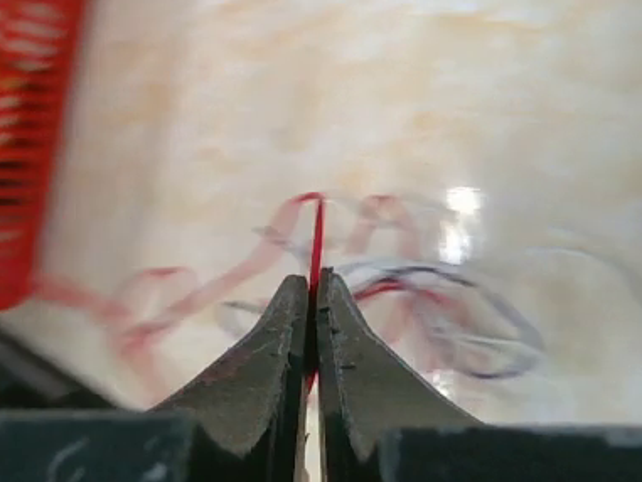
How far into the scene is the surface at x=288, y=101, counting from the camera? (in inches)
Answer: 14.5 inches
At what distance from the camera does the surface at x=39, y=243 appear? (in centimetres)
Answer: 54.3 centimetres
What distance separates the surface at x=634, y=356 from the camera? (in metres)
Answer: 0.245 metres
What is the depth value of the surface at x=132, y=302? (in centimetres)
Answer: 46.2 centimetres
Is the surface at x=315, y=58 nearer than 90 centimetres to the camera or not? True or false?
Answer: true
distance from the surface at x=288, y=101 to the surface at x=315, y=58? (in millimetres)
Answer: 29 millimetres
